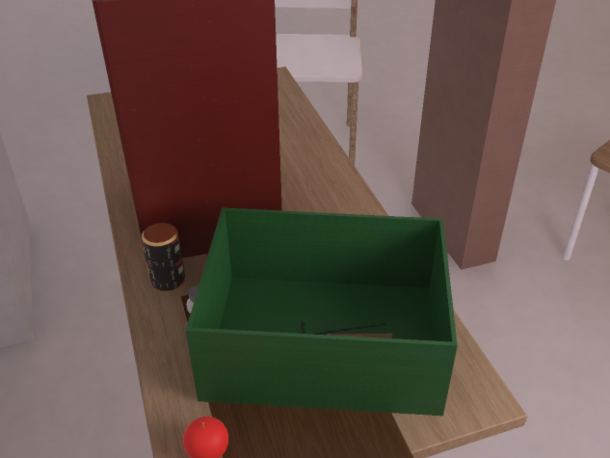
Operator: Depth reading at pixel (503, 274) in feet?
Robot: 8.3 feet
Operator: whats closer to the camera the can at (164, 256) or pixel (82, 305)
Robot: the can at (164, 256)
Operator: Not the pixel distance, the real one: how far is pixel (82, 305) from the can at (164, 256) in feet?
Robot: 4.2 feet
Operator: Where along the depth axis is pixel (415, 410), counting from the camera in feet?
Robot: 3.6 feet
Operator: How much distance separates the camera from pixel (389, 248) in feet?
Robot: 4.1 feet
Operator: Figure out whether pixel (464, 120) or pixel (275, 145) is nearer the camera.
Robot: pixel (275, 145)
Operator: Depth estimate for pixel (304, 238), please. (Unit: feet)
Robot: 4.2 feet
Operator: If you stretched a string from pixel (304, 238) straight to pixel (503, 274), how long would it be in feet?
Robot: 4.8 feet
